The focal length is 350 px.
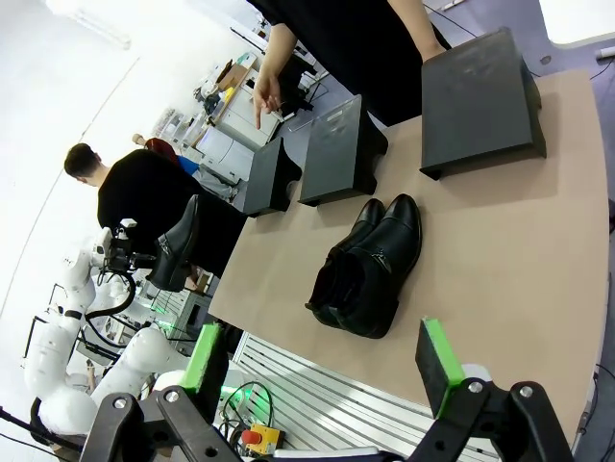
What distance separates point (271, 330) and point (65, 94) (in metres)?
5.23

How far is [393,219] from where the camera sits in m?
0.61

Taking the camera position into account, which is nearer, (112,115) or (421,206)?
(421,206)

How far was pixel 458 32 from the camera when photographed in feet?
7.17

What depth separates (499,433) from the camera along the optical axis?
0.314 ft

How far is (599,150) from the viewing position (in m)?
0.37

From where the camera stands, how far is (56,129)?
3.99 meters

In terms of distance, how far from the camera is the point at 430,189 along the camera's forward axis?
2.080 feet

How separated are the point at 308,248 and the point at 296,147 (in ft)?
9.35

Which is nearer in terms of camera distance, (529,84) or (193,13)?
(529,84)

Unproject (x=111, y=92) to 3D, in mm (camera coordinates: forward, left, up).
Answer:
(4283, 2912, 2148)

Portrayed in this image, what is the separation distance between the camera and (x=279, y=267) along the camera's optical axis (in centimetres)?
96.3

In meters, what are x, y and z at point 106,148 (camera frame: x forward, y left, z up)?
(4.651, 3.132, 1.381)

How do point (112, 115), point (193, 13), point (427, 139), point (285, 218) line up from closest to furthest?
point (427, 139)
point (285, 218)
point (193, 13)
point (112, 115)

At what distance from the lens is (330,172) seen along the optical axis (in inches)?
32.30

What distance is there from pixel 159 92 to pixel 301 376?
489.3 cm

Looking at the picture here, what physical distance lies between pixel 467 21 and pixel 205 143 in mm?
3364

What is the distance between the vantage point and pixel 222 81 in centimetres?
376.0

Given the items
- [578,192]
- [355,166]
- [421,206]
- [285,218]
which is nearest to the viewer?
[578,192]

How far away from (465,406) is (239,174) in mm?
4707

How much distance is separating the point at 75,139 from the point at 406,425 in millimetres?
5442

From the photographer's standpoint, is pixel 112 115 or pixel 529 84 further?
pixel 112 115

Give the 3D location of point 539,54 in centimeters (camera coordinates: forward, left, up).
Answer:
(149.3, -133.5, 105.9)
